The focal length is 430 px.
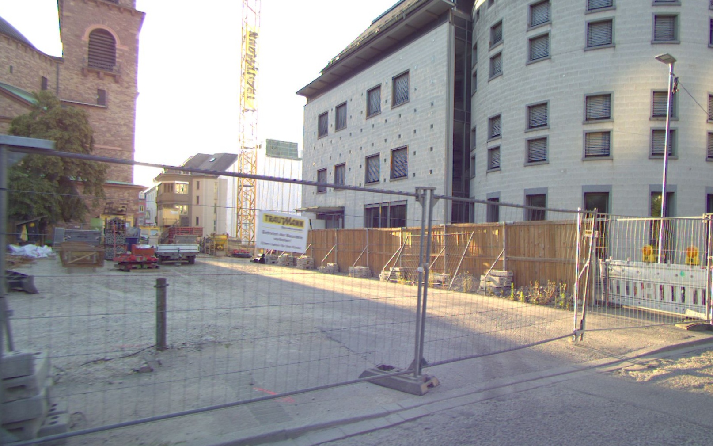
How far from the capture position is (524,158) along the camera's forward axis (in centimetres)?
1628

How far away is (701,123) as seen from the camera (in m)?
14.6

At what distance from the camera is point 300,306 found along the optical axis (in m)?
8.31

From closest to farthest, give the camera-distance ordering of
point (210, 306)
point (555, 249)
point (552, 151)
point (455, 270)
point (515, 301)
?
point (210, 306)
point (515, 301)
point (555, 249)
point (455, 270)
point (552, 151)

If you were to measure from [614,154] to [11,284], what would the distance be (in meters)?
17.5

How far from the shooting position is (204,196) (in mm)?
79530

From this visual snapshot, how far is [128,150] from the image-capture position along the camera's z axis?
54.9 metres

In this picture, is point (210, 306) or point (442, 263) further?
point (442, 263)

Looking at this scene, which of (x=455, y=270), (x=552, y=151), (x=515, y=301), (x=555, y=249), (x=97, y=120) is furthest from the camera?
(x=97, y=120)

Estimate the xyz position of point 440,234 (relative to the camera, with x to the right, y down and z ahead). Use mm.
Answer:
(2833, 386, 14697)

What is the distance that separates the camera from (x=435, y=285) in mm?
12942

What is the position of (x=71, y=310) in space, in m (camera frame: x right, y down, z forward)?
(-5.02, 1.48, 7.58)

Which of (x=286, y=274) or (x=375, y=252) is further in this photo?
(x=375, y=252)

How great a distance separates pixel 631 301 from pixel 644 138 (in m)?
7.16

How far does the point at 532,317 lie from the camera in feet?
26.6

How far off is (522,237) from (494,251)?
1.06 metres

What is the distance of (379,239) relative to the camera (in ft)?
59.4

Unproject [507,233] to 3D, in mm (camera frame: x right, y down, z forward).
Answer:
(4291, 275, 12364)

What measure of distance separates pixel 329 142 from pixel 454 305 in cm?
2033

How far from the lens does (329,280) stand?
1347 centimetres

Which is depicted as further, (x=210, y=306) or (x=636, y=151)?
(x=636, y=151)

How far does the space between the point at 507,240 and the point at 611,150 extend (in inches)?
219

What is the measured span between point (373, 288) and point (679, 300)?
21.9ft
